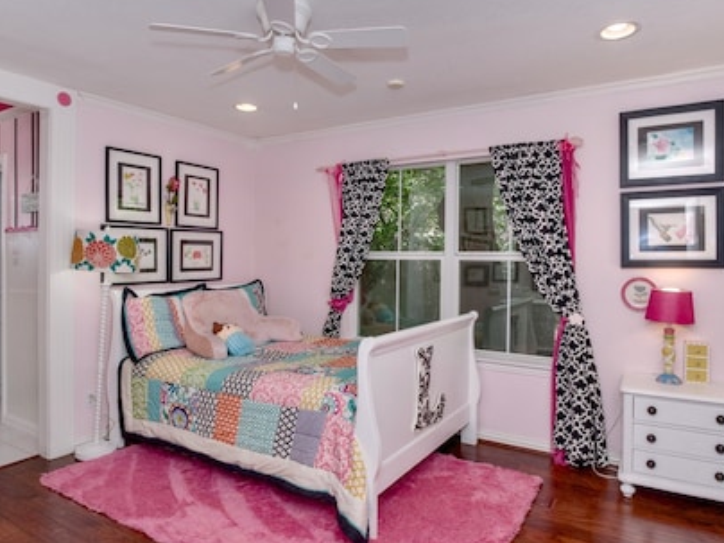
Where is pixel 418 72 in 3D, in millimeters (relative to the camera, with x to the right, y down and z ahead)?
(333, -1169, 3090)

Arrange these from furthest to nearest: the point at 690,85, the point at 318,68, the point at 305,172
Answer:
the point at 305,172 → the point at 690,85 → the point at 318,68

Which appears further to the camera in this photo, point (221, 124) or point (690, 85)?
point (221, 124)

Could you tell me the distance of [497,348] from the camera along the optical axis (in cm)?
382

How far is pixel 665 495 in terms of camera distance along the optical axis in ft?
9.54

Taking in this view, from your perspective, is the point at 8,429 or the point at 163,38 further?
the point at 8,429

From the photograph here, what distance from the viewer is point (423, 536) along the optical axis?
249 cm

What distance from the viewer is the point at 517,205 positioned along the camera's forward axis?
354 cm

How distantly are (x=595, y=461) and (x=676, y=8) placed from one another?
8.33 feet

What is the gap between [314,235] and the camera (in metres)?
4.56

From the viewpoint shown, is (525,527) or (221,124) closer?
(525,527)

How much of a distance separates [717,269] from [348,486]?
2.42m

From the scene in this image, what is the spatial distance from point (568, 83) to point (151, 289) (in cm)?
326

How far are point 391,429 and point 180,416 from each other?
53.0 inches

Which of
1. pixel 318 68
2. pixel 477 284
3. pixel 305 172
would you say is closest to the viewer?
pixel 318 68

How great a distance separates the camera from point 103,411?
12.0 ft

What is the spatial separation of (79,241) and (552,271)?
9.99 ft

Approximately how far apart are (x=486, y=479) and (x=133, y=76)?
322 centimetres

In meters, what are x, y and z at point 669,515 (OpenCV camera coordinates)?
(1.58, 1.26, 2.70)

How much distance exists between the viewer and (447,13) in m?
2.36

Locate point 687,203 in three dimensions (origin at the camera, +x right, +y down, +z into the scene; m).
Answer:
(1.92, -0.40, 3.07)

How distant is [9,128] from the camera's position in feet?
13.0

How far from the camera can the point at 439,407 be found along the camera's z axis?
10.5 ft
